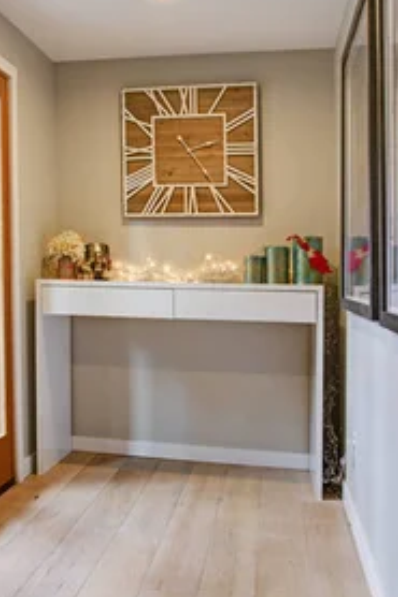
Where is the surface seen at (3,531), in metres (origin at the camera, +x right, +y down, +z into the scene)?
(-0.83, 0.99, 2.80)

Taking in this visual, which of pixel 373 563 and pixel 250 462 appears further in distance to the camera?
pixel 250 462

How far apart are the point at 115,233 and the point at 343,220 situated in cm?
140

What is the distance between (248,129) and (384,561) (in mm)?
2459

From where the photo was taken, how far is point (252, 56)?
390 centimetres

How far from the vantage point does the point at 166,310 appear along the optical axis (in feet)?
11.6

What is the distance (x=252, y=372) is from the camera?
3.91 meters

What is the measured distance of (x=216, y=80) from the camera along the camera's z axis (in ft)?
12.8

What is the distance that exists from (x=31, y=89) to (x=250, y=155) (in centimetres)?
129

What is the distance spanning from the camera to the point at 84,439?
4.06 metres

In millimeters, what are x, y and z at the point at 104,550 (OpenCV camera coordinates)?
(-377, 995, 2645)

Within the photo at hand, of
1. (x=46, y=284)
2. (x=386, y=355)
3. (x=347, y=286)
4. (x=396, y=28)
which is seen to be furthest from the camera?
(x=46, y=284)

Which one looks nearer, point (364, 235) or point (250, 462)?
point (364, 235)

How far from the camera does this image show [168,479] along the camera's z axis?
3.57 meters

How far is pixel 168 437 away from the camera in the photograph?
13.1 feet

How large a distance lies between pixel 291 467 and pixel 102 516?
1278mm

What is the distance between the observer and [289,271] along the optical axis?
3610 mm

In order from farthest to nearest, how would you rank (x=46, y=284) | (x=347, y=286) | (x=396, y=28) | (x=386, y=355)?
1. (x=46, y=284)
2. (x=347, y=286)
3. (x=386, y=355)
4. (x=396, y=28)

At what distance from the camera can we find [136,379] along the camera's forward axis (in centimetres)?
400

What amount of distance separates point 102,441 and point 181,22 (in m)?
2.41

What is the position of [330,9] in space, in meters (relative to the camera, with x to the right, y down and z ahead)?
(0.62, -1.40, 3.30)

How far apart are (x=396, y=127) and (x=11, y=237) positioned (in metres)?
2.11

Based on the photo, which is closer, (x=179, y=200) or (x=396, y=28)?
(x=396, y=28)
